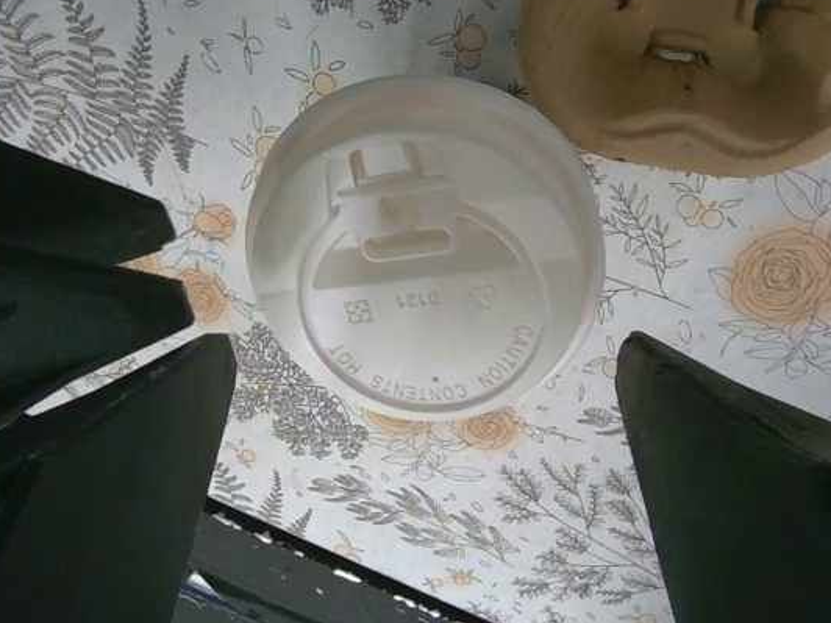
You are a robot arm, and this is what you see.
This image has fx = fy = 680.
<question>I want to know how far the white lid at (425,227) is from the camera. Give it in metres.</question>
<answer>0.153 m.</answer>
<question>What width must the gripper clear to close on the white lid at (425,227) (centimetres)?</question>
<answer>8.3 cm.</answer>
